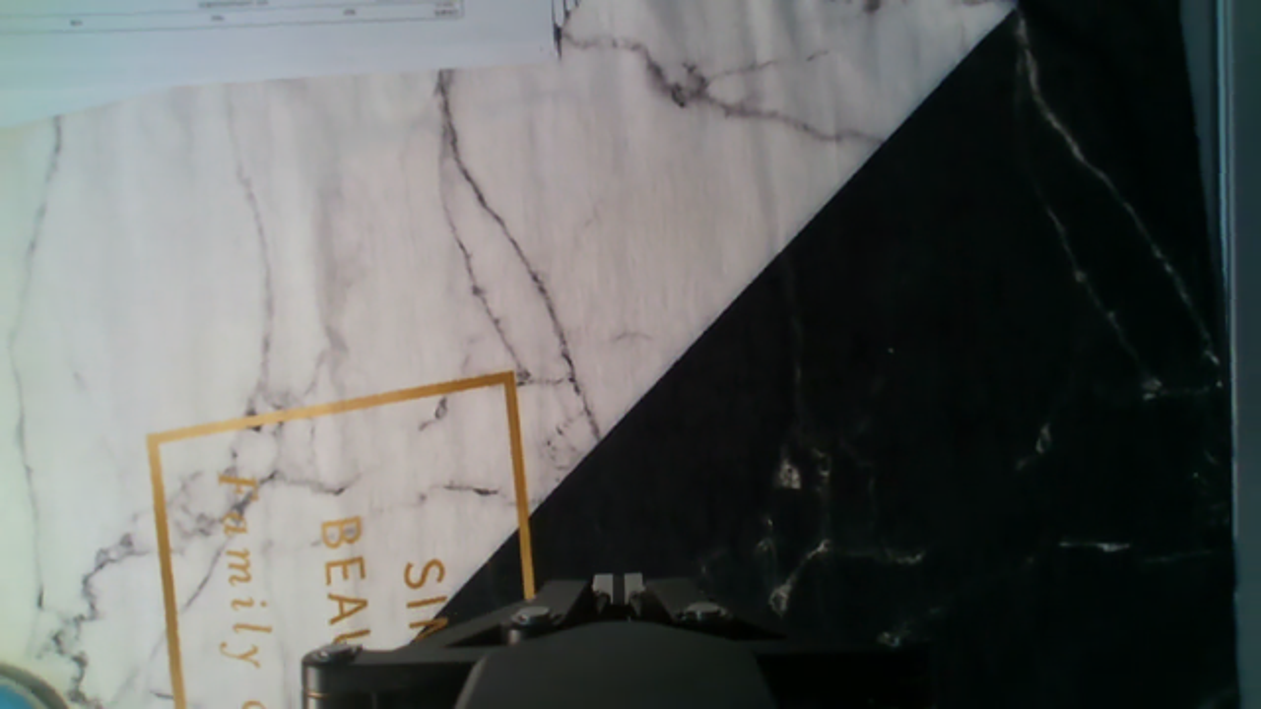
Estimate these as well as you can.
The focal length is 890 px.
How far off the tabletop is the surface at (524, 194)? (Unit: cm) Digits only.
0.0
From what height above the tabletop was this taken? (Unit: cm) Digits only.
41.7
